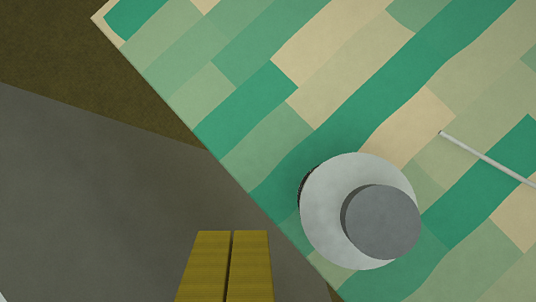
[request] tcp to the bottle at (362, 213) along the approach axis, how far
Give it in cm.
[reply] 2.5 centimetres
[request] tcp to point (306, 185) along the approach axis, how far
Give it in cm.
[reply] 6.7 centimetres
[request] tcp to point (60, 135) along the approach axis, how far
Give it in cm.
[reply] 21.7 centimetres
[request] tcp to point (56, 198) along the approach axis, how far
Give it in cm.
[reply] 12.0 centimetres
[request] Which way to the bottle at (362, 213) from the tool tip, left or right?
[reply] right
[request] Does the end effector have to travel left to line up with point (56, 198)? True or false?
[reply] true
